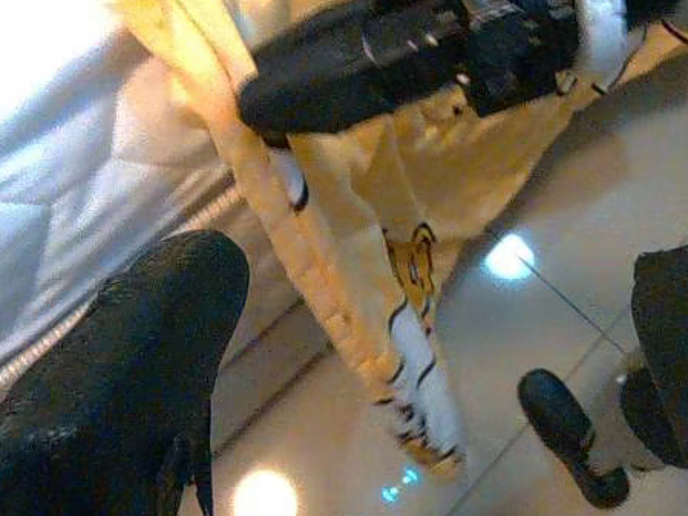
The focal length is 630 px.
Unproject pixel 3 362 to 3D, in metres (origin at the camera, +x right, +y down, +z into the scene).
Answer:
(-0.175, 0.053, 0.341)

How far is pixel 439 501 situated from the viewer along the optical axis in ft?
2.53

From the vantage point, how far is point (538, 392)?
777 millimetres

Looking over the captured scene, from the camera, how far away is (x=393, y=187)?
0.43 m

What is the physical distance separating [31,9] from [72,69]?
0.03 metres

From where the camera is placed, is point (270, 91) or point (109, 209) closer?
point (270, 91)

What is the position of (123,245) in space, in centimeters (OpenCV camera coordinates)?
(-11.6, -0.6, 34.4)

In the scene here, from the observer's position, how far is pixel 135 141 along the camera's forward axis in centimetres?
31.1

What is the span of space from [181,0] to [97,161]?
0.12 meters

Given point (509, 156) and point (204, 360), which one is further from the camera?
point (509, 156)

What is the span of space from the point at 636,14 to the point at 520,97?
0.04 meters

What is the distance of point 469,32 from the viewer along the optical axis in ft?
0.55

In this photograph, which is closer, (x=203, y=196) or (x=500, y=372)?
(x=203, y=196)

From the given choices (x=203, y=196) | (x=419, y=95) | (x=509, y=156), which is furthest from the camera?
(x=509, y=156)

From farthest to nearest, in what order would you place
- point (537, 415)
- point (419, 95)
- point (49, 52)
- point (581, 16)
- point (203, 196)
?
point (537, 415) > point (203, 196) > point (49, 52) > point (419, 95) > point (581, 16)

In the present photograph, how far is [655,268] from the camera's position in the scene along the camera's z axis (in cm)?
9.4

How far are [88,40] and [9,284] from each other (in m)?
0.12

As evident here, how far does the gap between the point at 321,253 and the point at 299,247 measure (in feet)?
0.04

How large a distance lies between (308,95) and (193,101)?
0.164 feet

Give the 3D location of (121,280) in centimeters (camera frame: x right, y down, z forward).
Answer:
(-2.9, 0.3, 8.5)

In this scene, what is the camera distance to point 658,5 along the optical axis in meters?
0.17

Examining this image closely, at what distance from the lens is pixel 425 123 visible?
1.434ft

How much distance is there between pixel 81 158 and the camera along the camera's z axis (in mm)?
301
